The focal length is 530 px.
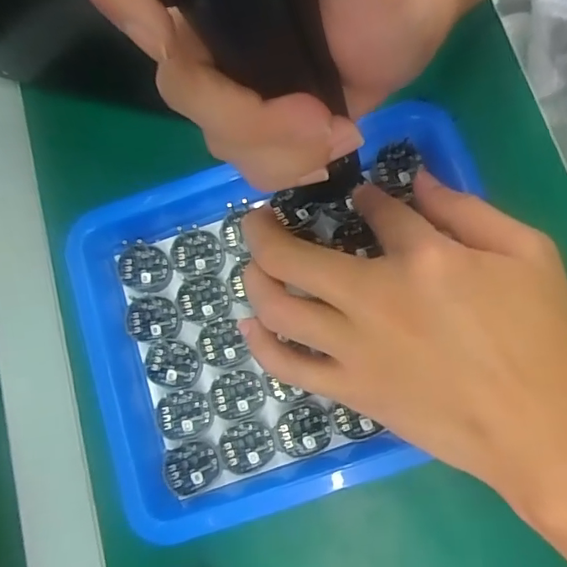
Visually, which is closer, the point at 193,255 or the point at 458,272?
the point at 458,272

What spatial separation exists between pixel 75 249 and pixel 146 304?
0.05 meters

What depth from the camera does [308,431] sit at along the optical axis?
0.26 m

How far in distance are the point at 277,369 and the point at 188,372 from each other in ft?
0.22

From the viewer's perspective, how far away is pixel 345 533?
0.873 ft

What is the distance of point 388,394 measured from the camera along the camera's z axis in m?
0.22

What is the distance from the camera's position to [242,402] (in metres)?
0.27

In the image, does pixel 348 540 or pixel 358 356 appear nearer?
pixel 358 356

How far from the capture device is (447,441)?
8.56 inches

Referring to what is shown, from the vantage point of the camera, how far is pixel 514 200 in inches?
11.51

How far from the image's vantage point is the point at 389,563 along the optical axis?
0.26m

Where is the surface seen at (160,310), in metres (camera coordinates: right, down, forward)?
(-0.066, 0.015, 0.285)

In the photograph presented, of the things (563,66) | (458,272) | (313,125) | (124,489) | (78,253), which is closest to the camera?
(313,125)

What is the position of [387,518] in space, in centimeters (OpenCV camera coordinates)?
(5.2, 11.8, 26.6)

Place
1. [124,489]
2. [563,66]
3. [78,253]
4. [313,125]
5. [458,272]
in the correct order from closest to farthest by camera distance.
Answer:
[313,125] < [458,272] < [124,489] < [78,253] < [563,66]

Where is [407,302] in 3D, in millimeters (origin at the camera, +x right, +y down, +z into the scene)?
(47, 7, 201)

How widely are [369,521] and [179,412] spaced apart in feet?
0.36

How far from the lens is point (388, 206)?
236 millimetres

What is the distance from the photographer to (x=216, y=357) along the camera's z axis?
27.6cm

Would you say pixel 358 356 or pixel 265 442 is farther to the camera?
pixel 265 442

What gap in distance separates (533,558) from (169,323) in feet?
0.69

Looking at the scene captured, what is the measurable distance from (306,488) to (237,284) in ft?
0.35
